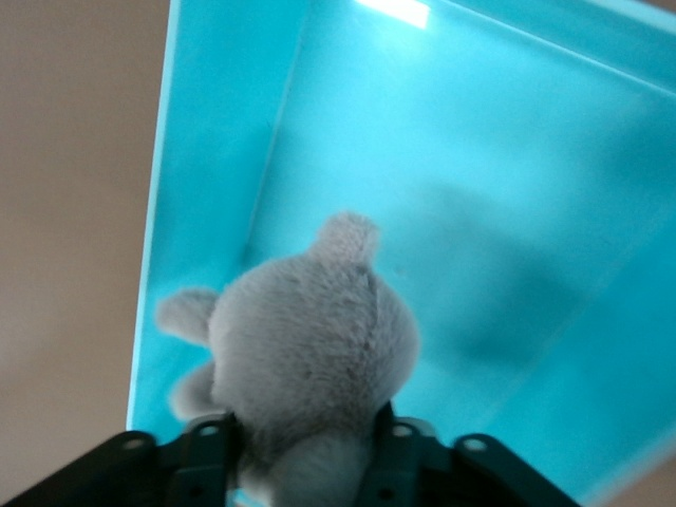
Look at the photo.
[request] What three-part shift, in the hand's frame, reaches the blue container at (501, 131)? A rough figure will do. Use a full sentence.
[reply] The gripper-frame move from the fingertips to the blue container at (501, 131) is 97 mm right, 125 mm up and 68 mm forward.
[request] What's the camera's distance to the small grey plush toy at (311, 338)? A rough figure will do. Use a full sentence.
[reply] The depth at the small grey plush toy at (311, 338) is 130 mm.
